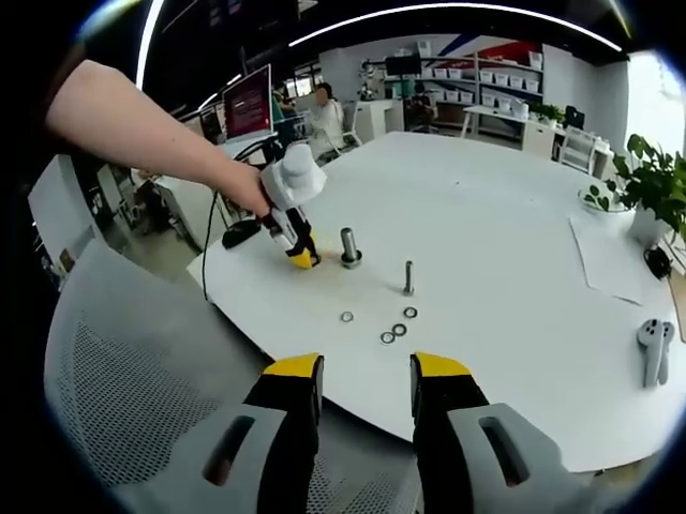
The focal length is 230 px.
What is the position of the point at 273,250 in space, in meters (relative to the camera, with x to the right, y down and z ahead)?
(-0.165, -0.008, 0.441)

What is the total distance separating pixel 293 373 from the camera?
0.274 ft

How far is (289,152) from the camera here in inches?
10.20

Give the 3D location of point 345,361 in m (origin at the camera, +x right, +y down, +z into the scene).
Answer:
(-0.010, 0.131, 0.250)

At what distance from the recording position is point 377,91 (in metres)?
4.319

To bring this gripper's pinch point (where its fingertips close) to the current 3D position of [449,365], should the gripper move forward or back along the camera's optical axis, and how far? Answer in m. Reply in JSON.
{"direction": "back", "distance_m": 0.039}

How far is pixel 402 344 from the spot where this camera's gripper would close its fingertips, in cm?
14.7

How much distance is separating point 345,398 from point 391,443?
0.075m

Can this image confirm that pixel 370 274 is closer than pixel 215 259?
Yes

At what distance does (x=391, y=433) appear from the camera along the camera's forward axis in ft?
0.576

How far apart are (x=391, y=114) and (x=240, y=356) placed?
459.9 centimetres

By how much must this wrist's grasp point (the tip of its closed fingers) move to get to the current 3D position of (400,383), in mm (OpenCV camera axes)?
(40, 91, 90)

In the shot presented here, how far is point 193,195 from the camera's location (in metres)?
1.516

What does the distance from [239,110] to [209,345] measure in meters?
0.836

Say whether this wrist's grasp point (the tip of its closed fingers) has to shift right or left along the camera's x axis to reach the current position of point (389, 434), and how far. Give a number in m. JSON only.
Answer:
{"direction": "right", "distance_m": 0.025}

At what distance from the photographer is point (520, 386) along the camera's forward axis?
17.4 centimetres

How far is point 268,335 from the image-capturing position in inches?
11.43

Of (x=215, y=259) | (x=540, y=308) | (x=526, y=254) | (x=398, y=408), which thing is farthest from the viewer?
(x=215, y=259)

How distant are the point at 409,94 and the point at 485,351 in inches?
194.27

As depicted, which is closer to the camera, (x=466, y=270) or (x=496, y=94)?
(x=466, y=270)

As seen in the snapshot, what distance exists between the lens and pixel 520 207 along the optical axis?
0.428m

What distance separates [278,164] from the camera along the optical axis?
10.59 inches

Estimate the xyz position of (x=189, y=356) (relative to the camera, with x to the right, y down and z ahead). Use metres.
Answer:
(-0.274, 0.170, 0.268)

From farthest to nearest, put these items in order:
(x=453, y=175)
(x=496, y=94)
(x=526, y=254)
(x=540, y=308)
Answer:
(x=496, y=94)
(x=453, y=175)
(x=526, y=254)
(x=540, y=308)

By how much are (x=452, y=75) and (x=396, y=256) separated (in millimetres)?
6349

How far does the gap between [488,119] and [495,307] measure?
17.353ft

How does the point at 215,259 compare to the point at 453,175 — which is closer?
the point at 215,259
